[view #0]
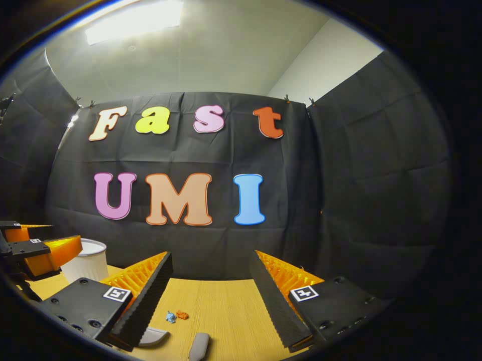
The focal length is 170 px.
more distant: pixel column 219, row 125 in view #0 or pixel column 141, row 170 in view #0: pixel column 219, row 125 in view #0
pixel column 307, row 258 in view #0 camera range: 85.0 cm
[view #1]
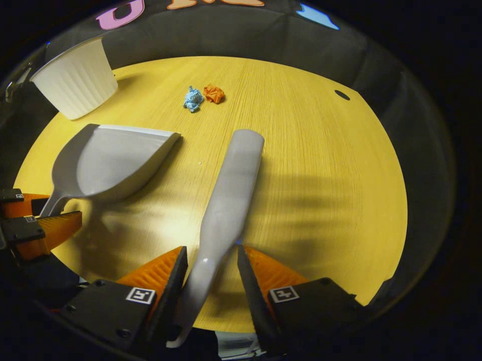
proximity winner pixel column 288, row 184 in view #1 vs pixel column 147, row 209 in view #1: pixel column 147, row 209 in view #1
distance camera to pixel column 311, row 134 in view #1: 23.5 cm
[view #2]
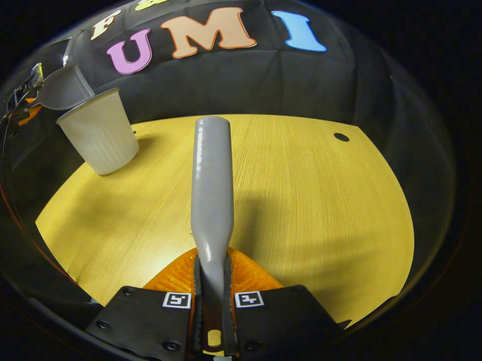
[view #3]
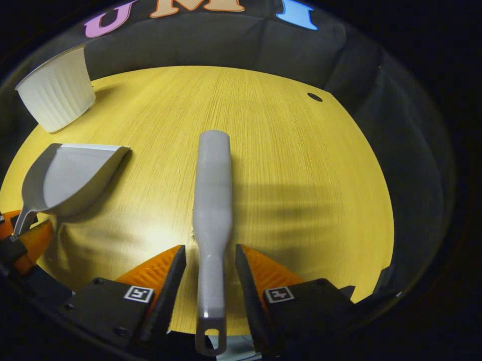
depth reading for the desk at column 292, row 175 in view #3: 24.7 cm
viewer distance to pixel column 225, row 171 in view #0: 85.0 cm
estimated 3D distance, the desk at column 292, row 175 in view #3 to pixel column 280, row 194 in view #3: 4.6 cm
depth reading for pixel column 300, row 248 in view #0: 84.5 cm
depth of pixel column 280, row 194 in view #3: 22.6 cm
